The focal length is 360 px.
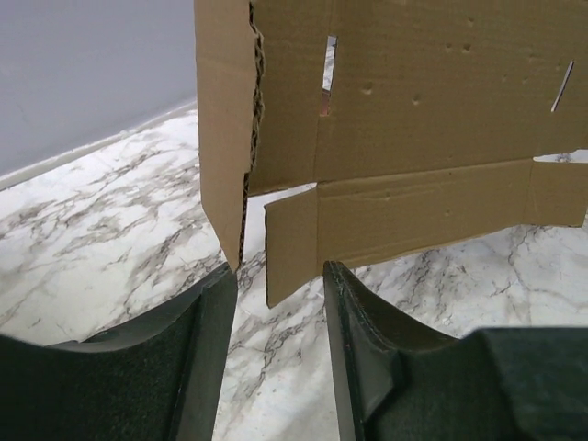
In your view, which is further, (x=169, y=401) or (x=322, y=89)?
(x=322, y=89)

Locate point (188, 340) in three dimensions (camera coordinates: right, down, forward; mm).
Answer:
(-27, 28, 88)

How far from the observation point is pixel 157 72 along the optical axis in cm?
56.2

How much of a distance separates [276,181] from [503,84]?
0.14 metres

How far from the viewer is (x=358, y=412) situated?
0.08 meters

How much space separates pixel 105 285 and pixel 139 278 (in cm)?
3.0

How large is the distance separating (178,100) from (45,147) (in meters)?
0.21

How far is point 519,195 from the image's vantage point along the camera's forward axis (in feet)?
0.81

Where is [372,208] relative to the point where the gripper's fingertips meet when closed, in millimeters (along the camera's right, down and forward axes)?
(46, -27, 35)

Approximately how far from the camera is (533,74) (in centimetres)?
20.5

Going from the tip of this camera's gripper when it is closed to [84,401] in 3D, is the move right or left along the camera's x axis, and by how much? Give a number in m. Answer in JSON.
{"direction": "left", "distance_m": 0.023}

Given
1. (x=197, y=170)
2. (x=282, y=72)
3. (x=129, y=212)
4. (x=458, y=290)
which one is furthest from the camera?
(x=197, y=170)

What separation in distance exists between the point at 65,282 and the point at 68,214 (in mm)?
106

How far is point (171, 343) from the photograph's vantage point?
75 millimetres

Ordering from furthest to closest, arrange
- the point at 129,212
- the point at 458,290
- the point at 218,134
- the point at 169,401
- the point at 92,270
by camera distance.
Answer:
the point at 129,212
the point at 92,270
the point at 458,290
the point at 218,134
the point at 169,401

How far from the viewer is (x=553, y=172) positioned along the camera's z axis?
242 millimetres

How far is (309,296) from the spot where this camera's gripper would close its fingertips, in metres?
0.17

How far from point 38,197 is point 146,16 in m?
0.30

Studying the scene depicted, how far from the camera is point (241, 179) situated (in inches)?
3.84

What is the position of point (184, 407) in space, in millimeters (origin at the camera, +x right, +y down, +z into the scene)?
(-27, 43, 84)

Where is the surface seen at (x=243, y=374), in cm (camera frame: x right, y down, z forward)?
(-3.9, 10.8, 26.0)

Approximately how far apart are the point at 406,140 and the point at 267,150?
0.07 metres

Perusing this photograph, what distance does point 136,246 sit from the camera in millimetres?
360

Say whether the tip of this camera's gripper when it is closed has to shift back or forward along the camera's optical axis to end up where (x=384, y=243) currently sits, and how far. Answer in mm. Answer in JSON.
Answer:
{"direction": "forward", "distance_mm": 49}

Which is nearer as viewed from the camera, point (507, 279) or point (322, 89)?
point (322, 89)

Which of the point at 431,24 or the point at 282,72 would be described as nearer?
the point at 282,72

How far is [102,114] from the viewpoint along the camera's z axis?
1.726 feet
